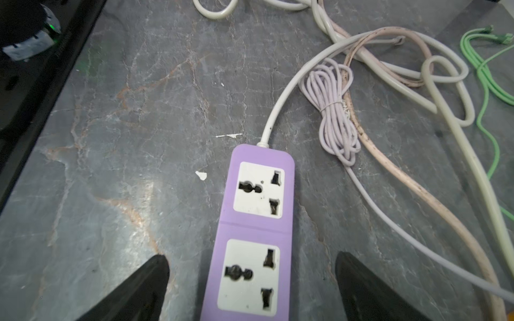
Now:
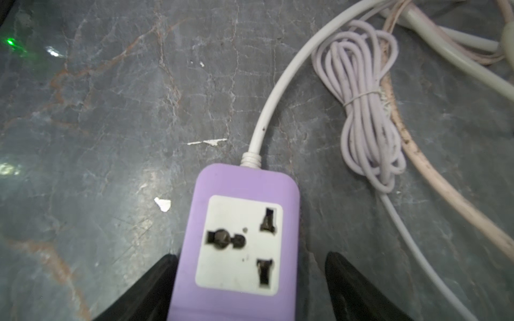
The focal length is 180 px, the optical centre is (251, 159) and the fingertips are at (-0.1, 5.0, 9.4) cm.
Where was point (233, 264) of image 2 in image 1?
[255, 200]
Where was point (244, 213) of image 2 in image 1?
[261, 173]
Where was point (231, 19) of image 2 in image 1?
[241, 54]
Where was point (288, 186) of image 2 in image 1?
[287, 158]
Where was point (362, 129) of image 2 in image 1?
[332, 125]
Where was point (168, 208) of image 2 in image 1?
[205, 178]
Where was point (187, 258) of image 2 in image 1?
[228, 195]
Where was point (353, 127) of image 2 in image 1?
[326, 124]
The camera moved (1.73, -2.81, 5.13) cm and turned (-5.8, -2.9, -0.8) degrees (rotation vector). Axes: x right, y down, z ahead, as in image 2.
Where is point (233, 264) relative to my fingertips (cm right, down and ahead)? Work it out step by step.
Same point in image 1: (255, 200)
Lens distortion: small
Corrected for the turn = (255, 200) rotated by (5.8, 2.9, 0.8) degrees = (264, 181)
Disparity in y = 181 - 264 = -83 px
Pixels from centre = 181 - 159 = 22 px
Depth = (focal length * move down - pixels from centre * move ahead) / disparity = (180 * (-2.81) - 22 * 5.13) / (-83) = (-505.8 - 112.86) / (-83) = -618.66 / (-83) = 7.5 cm
Right of the camera ~ -0.7 cm
Down from the camera ~ 4.1 cm
From the fingertips = (right, down, depth) - fingertips = (-0.7, 4.1, 7.5) - (-0.1, 5.0, 9.4) = (-0.6, -0.9, -1.9) cm
Would closing now pinch that exact spot? maybe
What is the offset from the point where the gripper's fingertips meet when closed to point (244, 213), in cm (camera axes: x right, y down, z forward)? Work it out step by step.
Same point in image 1: (261, 173)
Lens distortion: small
Corrected for the turn = (261, 173) rotated by (5.8, 2.9, 0.8) degrees = (270, 155)
Disparity in y = 155 - 213 = -58 px
Pixels from centre = 155 - 159 = -4 px
Depth = (focal length * move down - pixels from centre * move ahead) / disparity = (180 * (-2.81) - (-4) * 5.13) / (-58) = (-505.8 - (-20.52)) / (-58) = -485.28 / (-58) = 8.4 cm
Right of the camera = (x - centre x) * depth / focal length = (244 - 251) * 8.4 / 180 = -0.3 cm
Down from the camera = (y - centre y) * depth / focal length = (213 - 159) * 8.4 / 180 = 2.5 cm
From the fingertips = (right, down, depth) - fingertips = (-0.3, 2.5, 8.4) - (-0.1, 5.0, 9.4) = (-0.2, -2.5, -1.0) cm
Would closing now pinch that exact spot? no
